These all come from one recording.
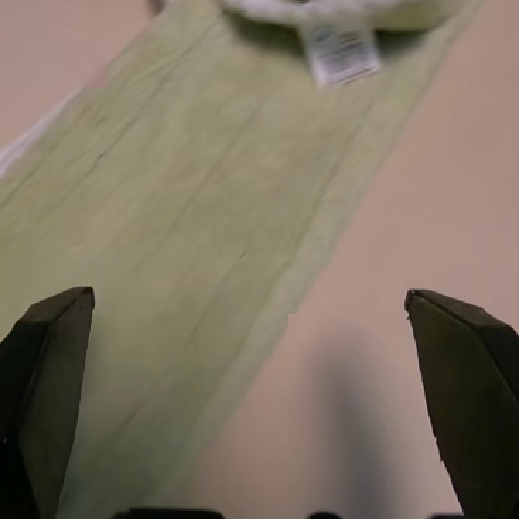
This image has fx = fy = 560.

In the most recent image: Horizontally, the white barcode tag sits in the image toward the right.
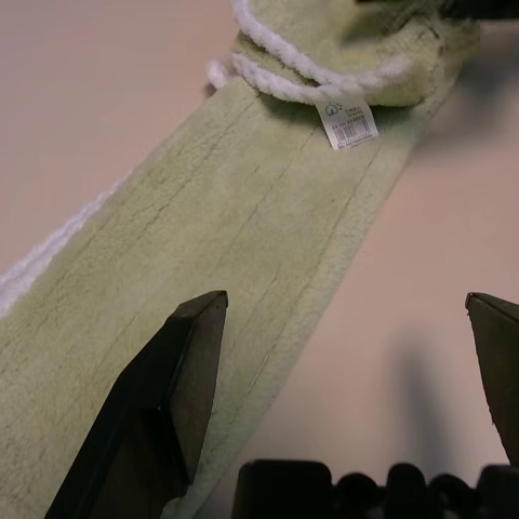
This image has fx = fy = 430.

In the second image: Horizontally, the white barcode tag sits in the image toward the right.
